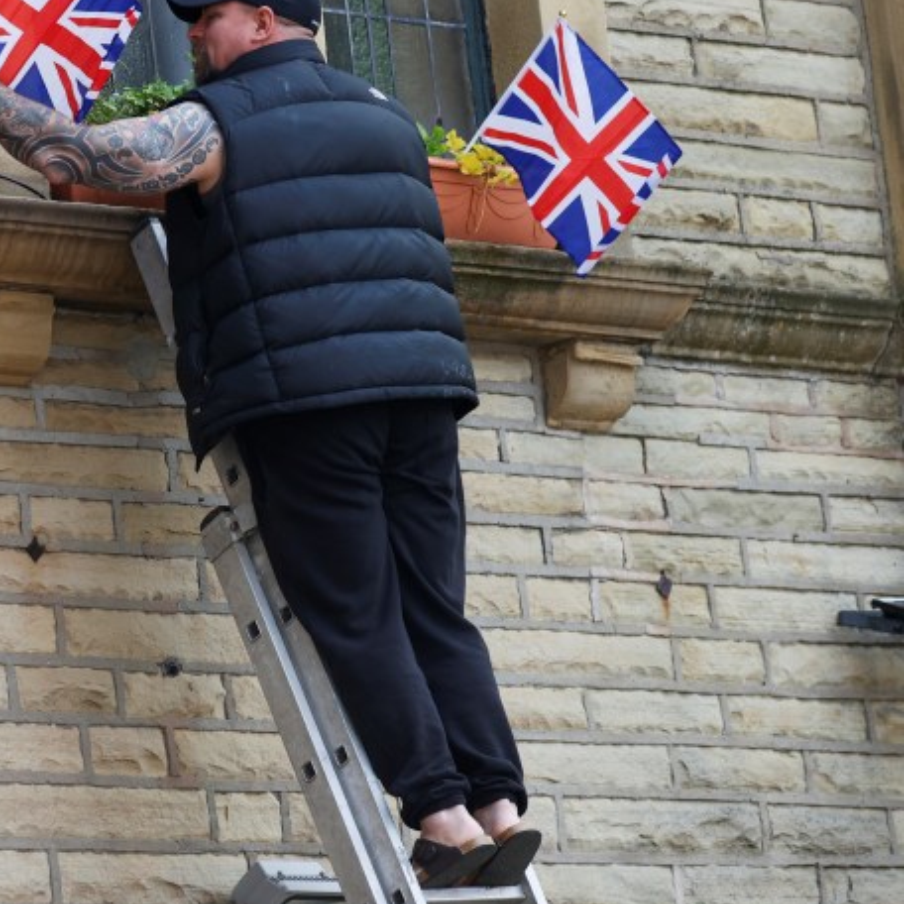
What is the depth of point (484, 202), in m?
17.600
